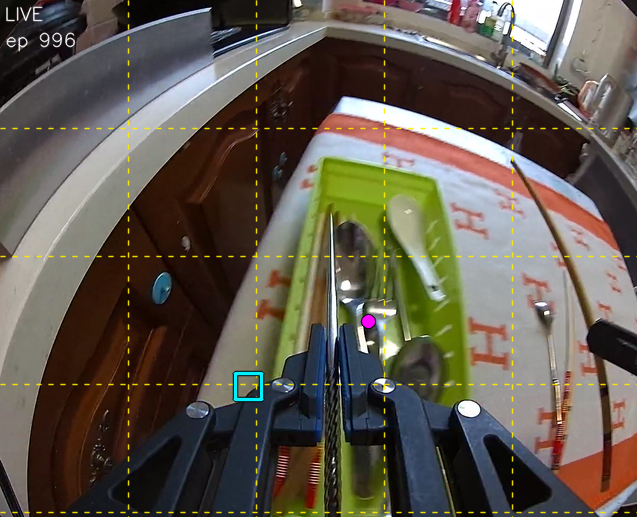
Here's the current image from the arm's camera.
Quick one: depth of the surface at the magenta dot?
approximately 8 inches
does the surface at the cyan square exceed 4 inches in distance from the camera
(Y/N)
Y
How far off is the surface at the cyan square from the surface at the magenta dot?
approximately 4 inches
